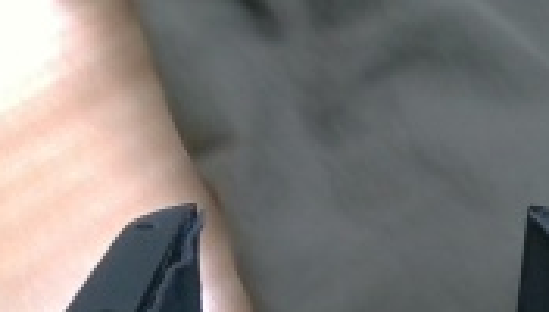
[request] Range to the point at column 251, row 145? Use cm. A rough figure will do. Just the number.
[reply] 12
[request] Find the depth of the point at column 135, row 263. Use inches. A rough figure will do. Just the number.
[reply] 3
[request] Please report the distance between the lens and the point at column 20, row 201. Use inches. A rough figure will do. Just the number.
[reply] 6
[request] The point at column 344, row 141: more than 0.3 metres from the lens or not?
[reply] No.
